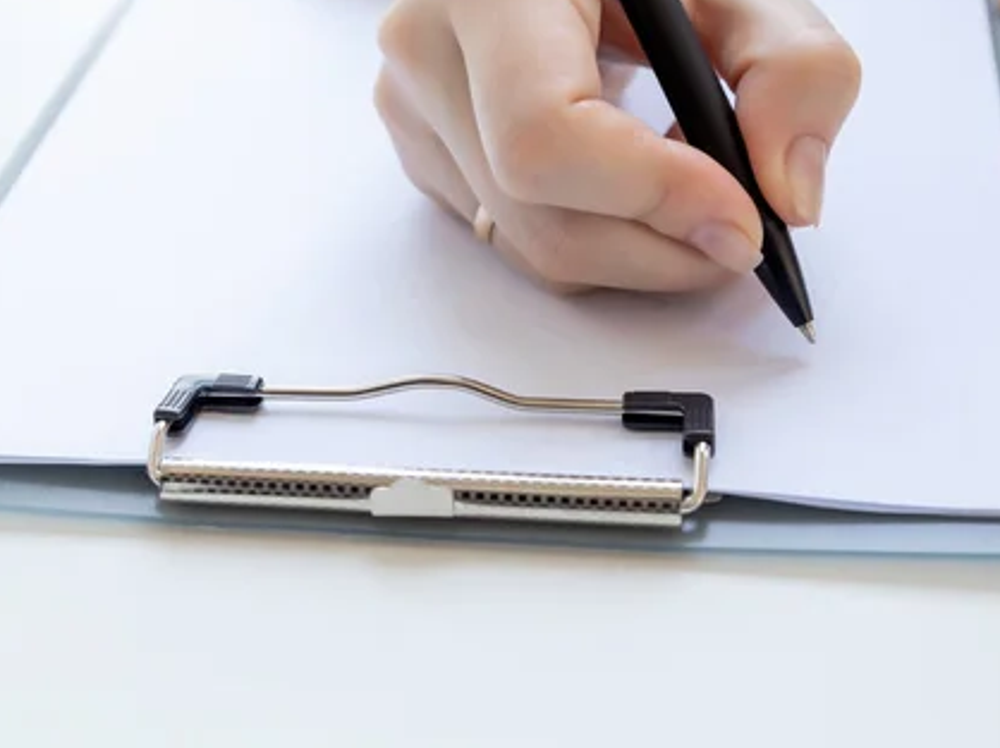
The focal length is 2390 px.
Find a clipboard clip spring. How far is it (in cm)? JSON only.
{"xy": [434, 483], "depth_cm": 42.0}
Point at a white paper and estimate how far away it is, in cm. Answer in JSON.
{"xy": [386, 283], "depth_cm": 46.9}
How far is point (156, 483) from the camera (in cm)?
43.1
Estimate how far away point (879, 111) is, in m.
0.50
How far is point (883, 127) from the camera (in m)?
0.50
